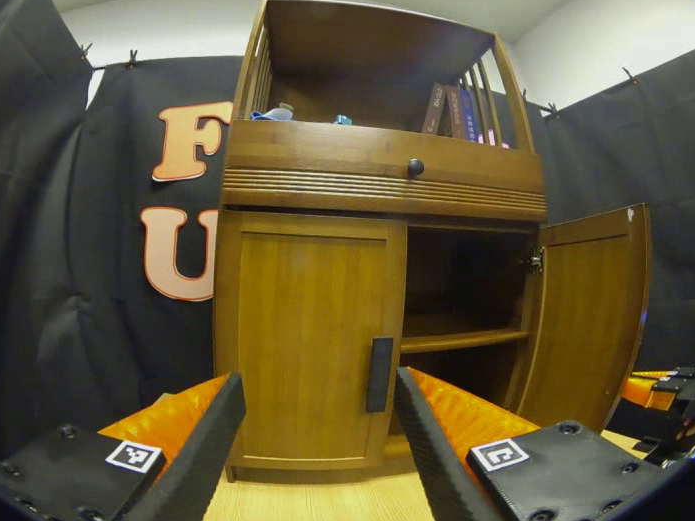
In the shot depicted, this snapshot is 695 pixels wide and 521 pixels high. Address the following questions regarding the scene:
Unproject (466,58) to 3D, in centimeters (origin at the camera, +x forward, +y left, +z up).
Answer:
(66.6, -34.9, 60.8)

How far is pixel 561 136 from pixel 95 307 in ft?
5.99

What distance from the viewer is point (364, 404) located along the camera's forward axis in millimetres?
461

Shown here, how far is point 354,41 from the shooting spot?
0.63m

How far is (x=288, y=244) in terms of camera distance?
43.0cm

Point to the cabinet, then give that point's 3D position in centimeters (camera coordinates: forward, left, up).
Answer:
(374, 165), at (44.0, -4.1, 15.4)

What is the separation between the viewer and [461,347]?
1.602 ft

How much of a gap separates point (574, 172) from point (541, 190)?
724 millimetres

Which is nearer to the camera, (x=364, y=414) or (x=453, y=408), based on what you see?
(x=453, y=408)

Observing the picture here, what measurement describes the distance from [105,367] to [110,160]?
781 mm

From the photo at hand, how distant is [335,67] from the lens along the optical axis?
74.9 cm

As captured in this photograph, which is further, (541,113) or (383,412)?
(541,113)

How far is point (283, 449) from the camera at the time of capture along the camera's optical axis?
0.44m

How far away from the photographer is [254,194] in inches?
16.21

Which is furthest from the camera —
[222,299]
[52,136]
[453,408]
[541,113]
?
[541,113]

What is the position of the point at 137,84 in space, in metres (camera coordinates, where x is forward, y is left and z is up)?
(0.815, 0.760, 0.725)

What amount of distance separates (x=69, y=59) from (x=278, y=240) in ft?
3.65

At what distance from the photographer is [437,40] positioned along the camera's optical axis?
60.7cm
